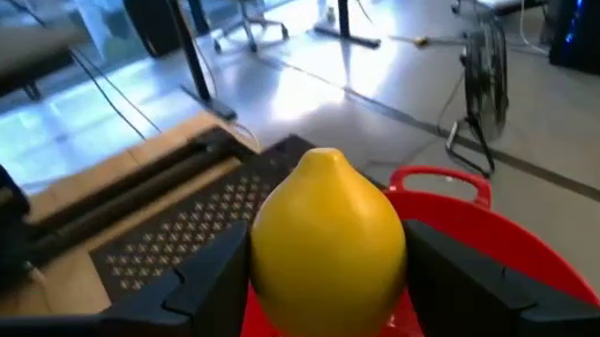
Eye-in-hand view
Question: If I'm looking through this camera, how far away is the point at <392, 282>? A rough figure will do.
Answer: About 0.1 m.

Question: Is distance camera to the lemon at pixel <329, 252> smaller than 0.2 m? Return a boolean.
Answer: True

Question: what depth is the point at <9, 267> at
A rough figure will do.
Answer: About 0.5 m.

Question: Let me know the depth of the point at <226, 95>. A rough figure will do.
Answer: About 2.8 m.

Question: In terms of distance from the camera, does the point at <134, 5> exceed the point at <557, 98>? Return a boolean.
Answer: True

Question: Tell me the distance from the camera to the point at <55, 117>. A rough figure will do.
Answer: About 2.9 m.

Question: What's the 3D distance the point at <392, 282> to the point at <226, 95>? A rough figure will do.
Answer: About 2.8 m.

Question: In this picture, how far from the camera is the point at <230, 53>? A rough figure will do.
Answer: About 3.4 m.

